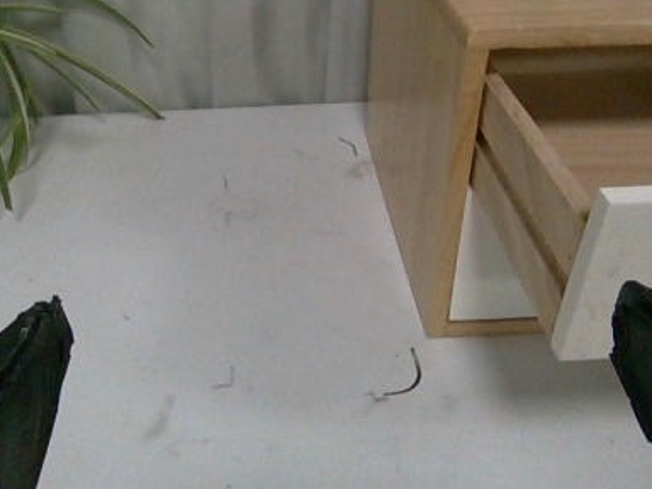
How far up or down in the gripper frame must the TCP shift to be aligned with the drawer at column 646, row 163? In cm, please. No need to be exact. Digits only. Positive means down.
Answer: 12
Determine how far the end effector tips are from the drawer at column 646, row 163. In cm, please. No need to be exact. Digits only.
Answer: 32
